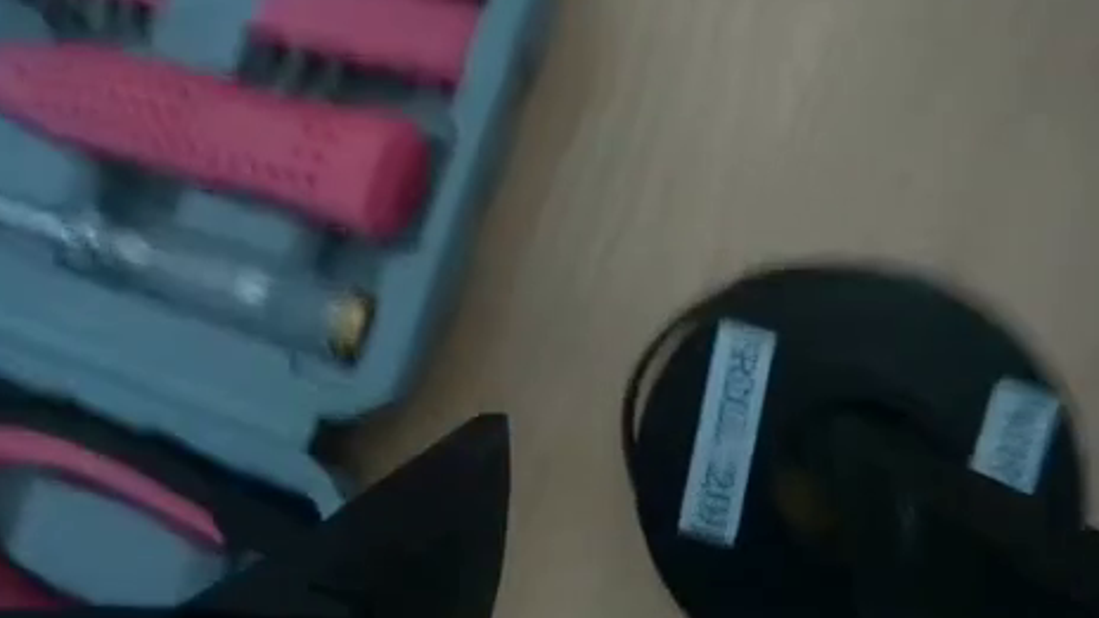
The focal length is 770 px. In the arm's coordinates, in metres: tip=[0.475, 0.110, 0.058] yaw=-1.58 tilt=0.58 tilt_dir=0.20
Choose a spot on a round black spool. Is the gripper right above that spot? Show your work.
Round black spool: pixel (894, 358)
Going straight down, the gripper lands at: (676, 460)
Error right in the picture ~ 0.038 m
Error up in the picture ~ 0.016 m
Picture right, in the arm's axes = (cos(yaw), sin(yaw)) = (cos(-1.58), sin(-1.58)) = (-0.009, -1.000)
Picture up, in the arm's axes = (-sin(yaw), cos(yaw)) = (1.000, -0.009)
Move = error right * picture right + error up * picture up = 0.038 * (-0.009, -1.000) + 0.016 * (1.000, -0.009) = (0.016, -0.038) m
Target = tip + move = (0.475, 0.110) + (0.016, -0.038) = (0.491, 0.072) m
Length of the move = sqrt(0.016**2 + (-0.038)**2) = 0.041 m
Lined up (within 0.02 m)? 0.041 >= 0.02, so no
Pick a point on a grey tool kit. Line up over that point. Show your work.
Grey tool kit: pixel (178, 107)
Going straight down, the gripper lands at: (676, 460)
Error right in the picture ~ -0.099 m
Error up in the picture ~ 0.071 m
Picture right, in the arm's axes = (cos(yaw), sin(yaw)) = (cos(-1.58), sin(-1.58)) = (-0.009, -1.000)
Picture up, in the arm's axes = (-sin(yaw), cos(yaw)) = (1.000, -0.009)
Move = error right * picture right + error up * picture up = -0.099 * (-0.009, -1.000) + 0.071 * (1.000, -0.009) = (0.072, 0.098) m
Target = tip + move = (0.475, 0.110) + (0.072, 0.098) = (0.547, 0.208) m
Length of the move = sqrt(0.072**2 + 0.098**2) = 0.122 m
Lined up already (within 0.02 m)? 0.122 >= 0.02, so no
